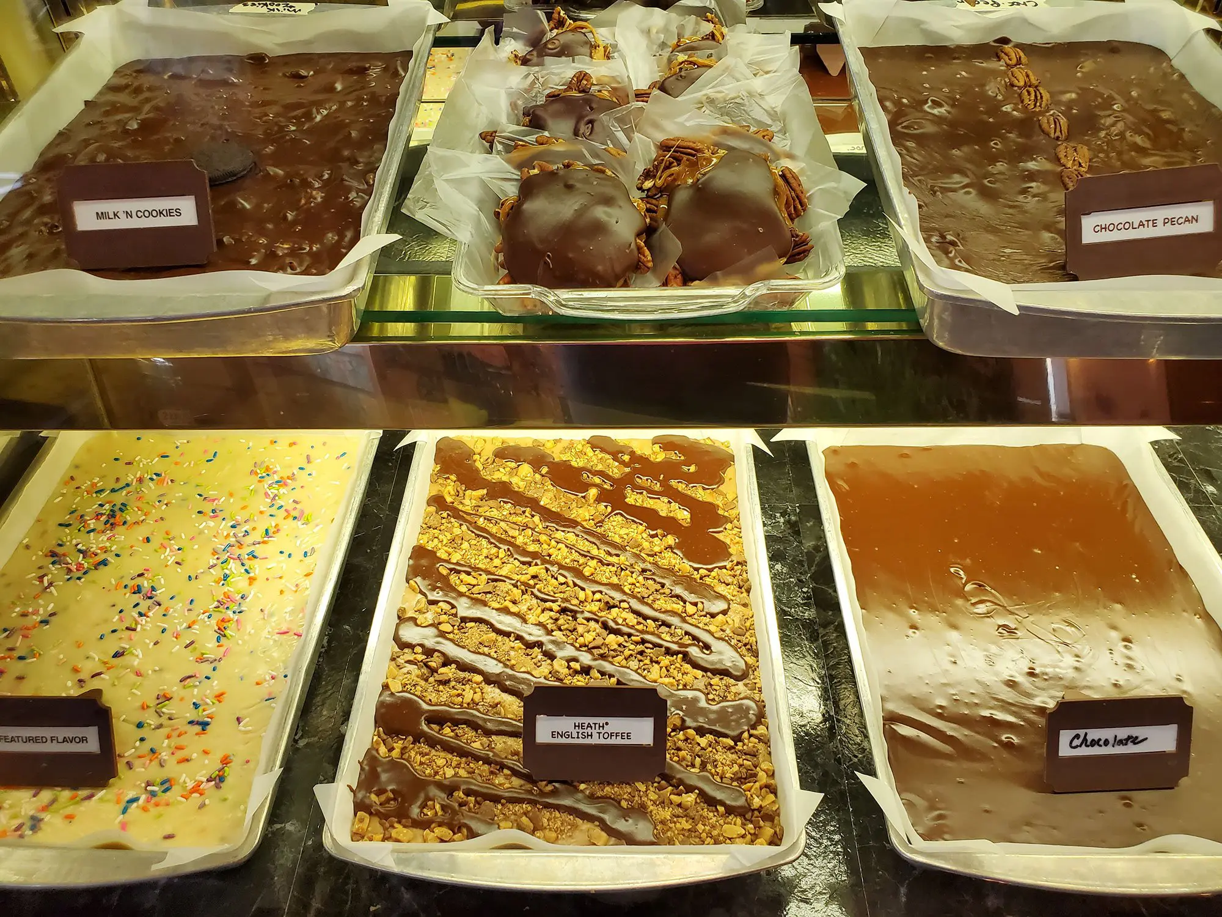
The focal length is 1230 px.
The metal baking tray @ column 570, row 858 appears at a camera distance of 84.0 cm.
Of the pair the heath english toffee fudge @ column 579, row 622 and the brown label holder @ column 139, row 237, the one farther out is the heath english toffee fudge.
From where the picture was taken, the white label card @ column 1147, row 222 is about 71.0 cm away.
Seen from the camera, the chocolate covered turtle candy @ column 722, row 208 lies at a depth of 78.4 cm.
In camera coordinates, point column 369, row 389 has a depth of 74.2 cm.
The estimated depth of point column 365, row 456 from the camera is 117.8 cm.
In camera coordinates, point column 128, row 65 has a depth of 102.9 cm.
